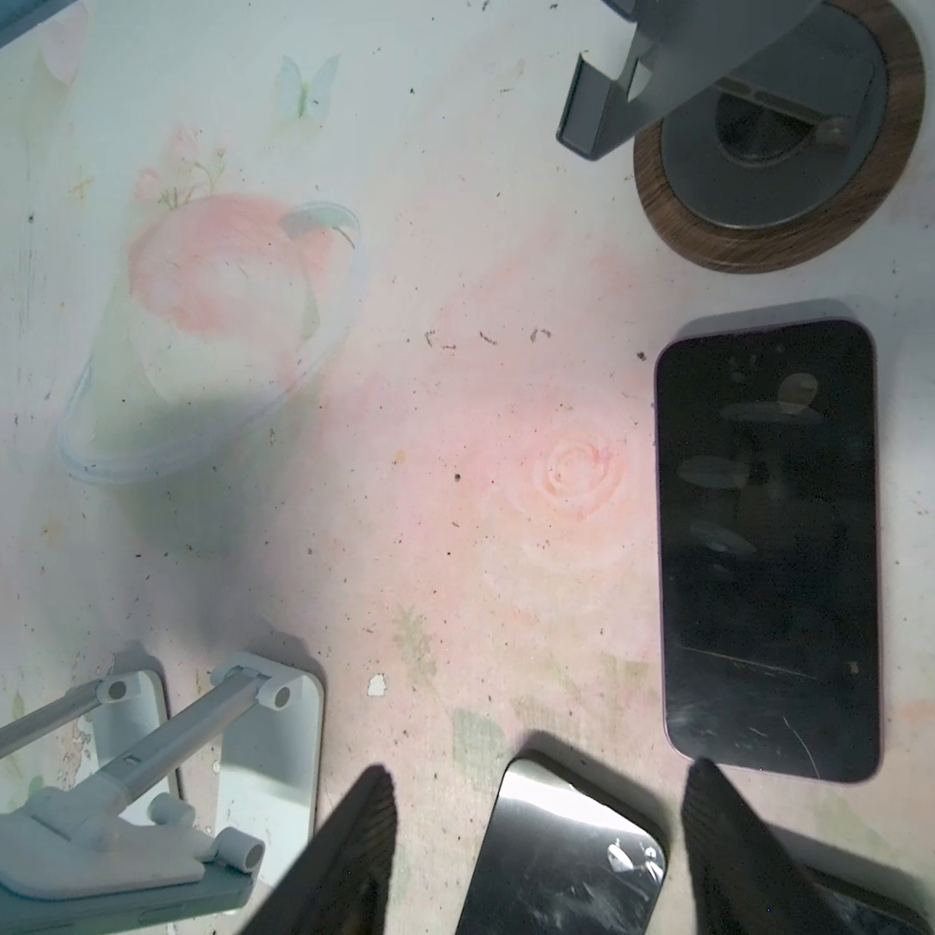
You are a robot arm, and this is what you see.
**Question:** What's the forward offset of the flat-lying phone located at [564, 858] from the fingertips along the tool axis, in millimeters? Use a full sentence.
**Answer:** Ignoring sideways offset, the flat-lying phone located at [564, 858] is ahead of the fingertips along the approach axis by 67 millimeters.

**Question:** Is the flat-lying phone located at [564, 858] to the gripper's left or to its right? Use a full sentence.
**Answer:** Horizontally, the flat-lying phone located at [564, 858] is offset from the gripper to the right.

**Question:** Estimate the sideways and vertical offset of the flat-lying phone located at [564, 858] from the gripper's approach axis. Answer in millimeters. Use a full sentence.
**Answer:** In the gripper's frame, pointing the fingers straight at the flat-lying phone located at [564, 858] calls for a shift of 15 millimeters right and 134 millimeters down.

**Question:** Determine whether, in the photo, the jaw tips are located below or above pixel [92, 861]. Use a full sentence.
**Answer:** The jaw tips appear above pixel [92, 861] in the photo.

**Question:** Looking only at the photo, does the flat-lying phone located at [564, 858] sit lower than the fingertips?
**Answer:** Yes.

